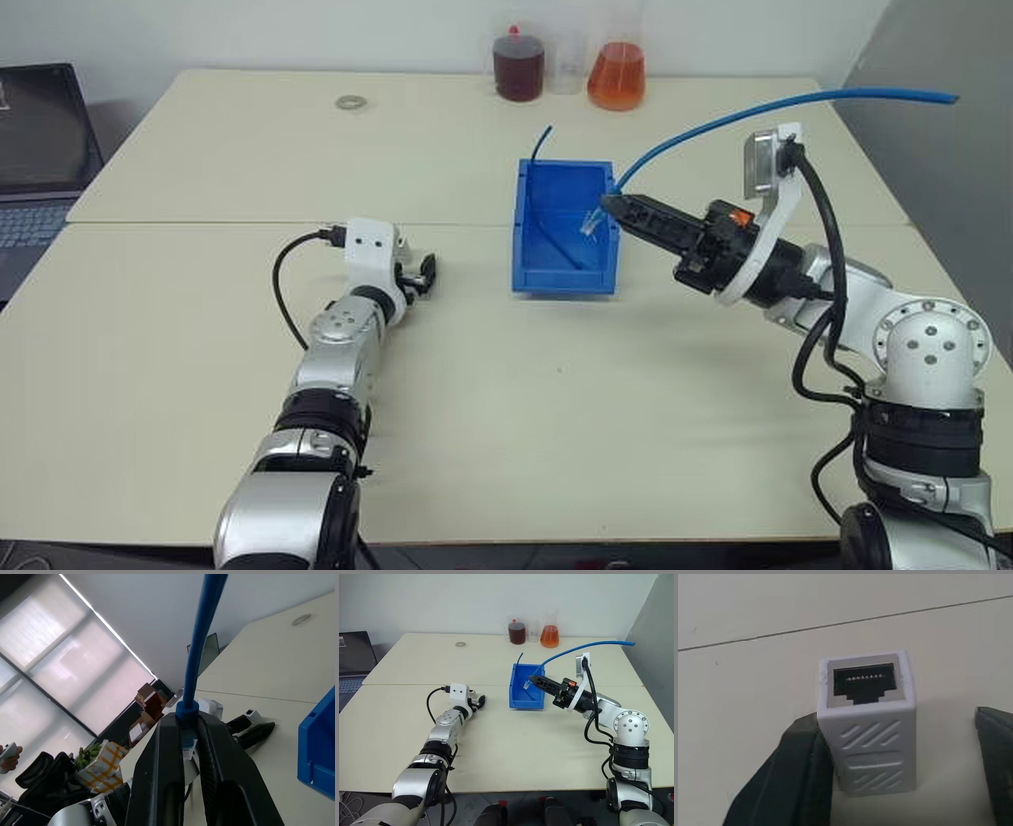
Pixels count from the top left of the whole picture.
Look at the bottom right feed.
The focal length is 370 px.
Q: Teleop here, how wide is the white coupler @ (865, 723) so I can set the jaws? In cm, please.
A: About 2.0 centimetres
